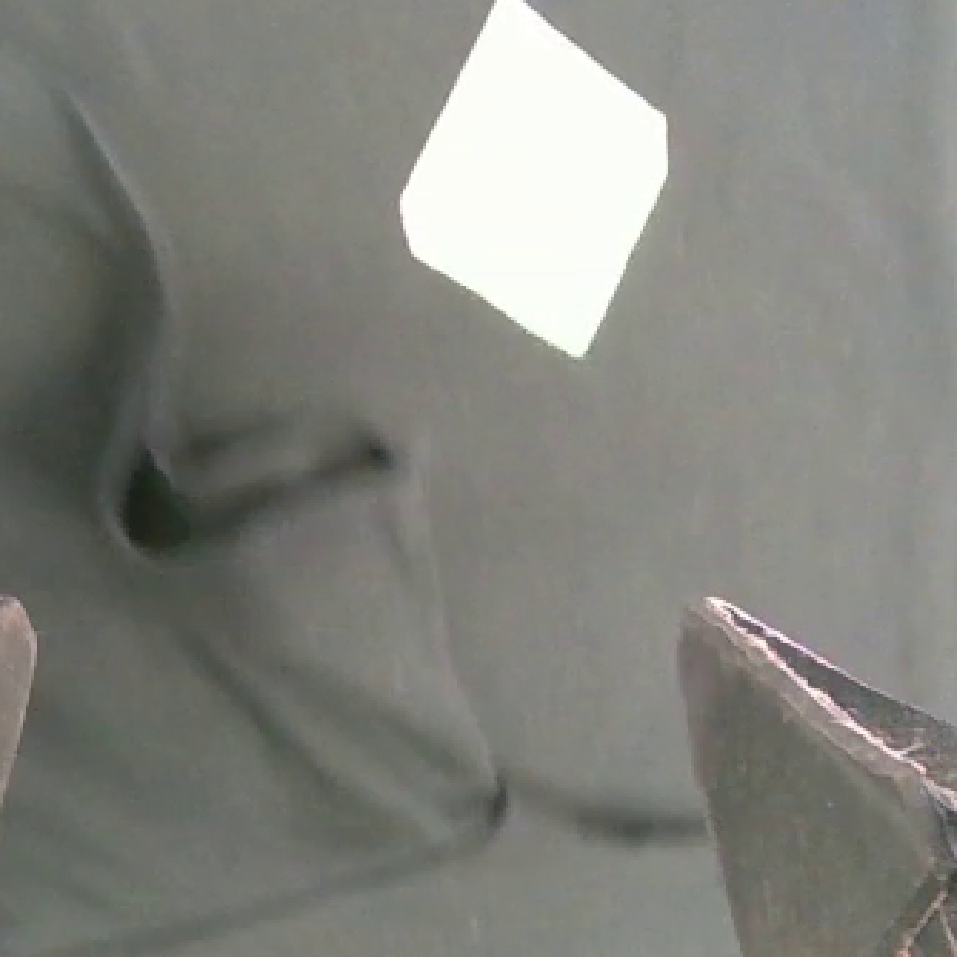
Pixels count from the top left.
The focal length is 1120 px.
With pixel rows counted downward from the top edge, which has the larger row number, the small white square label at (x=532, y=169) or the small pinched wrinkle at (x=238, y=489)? the small pinched wrinkle
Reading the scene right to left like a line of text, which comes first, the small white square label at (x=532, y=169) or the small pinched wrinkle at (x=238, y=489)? the small white square label
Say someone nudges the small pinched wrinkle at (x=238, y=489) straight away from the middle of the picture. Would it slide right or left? left
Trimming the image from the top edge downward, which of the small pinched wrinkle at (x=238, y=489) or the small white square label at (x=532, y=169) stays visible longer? the small pinched wrinkle
